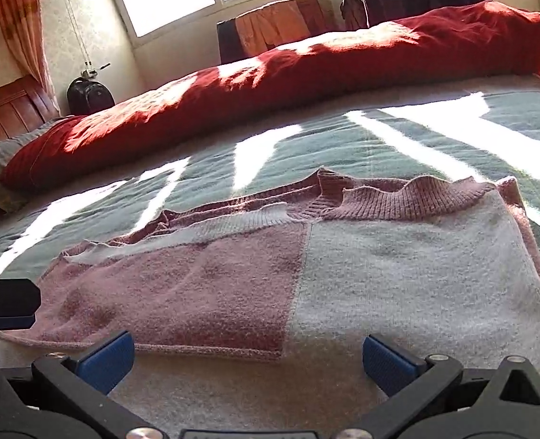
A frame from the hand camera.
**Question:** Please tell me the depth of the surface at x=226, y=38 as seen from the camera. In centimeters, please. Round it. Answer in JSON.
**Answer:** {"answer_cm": 179}

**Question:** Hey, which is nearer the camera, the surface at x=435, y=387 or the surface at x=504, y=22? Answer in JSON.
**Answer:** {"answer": "surface at x=435, y=387"}

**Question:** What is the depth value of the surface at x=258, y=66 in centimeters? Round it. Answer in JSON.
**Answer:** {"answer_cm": 80}

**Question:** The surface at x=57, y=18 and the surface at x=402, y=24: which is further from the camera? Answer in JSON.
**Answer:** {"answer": "surface at x=57, y=18"}

